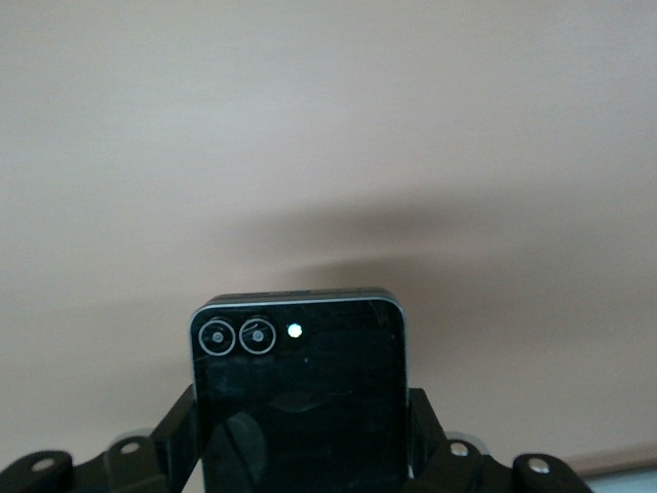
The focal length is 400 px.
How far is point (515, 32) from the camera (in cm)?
23.8
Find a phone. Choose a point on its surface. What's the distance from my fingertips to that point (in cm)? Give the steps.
Where the fingertips would meet: at (306, 401), depth ≈ 16.4 cm
Phone: at (302, 387), depth ≈ 14.1 cm
Ahead = object depth - fingertip depth = 14.1 - 16.4 = -2.3 cm
Right of the fingertips ≈ 0.0 cm
Down from the fingertips ≈ -1.4 cm
Straight-line distance = √(ahead² + right² + down²) = √((-2.3)² + 0.0² + (-1.4)²) = 2.7 cm
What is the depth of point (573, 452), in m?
0.300
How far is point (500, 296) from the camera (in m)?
0.283
